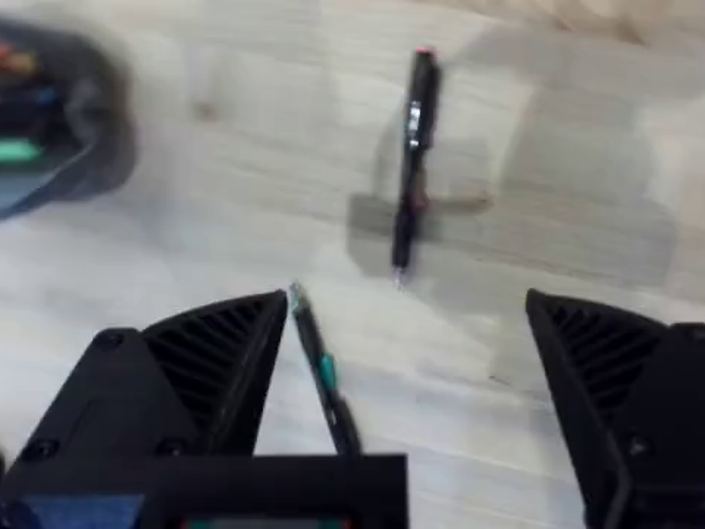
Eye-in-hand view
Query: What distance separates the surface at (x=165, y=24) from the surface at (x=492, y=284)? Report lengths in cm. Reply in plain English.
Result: Around 25.5 cm.
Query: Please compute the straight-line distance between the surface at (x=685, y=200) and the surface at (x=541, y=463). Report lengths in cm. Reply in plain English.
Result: Looks like 19.8 cm.
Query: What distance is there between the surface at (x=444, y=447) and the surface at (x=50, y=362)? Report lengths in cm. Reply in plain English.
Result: About 30.0 cm.
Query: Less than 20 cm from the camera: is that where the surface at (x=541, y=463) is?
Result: no
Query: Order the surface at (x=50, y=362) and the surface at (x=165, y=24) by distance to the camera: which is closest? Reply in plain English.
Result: The closer one is the surface at (x=165, y=24).
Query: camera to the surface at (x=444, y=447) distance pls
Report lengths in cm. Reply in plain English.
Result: Approximately 37.6 cm.
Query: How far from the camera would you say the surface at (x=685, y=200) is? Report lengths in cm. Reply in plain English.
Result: Its depth is about 29.5 cm.
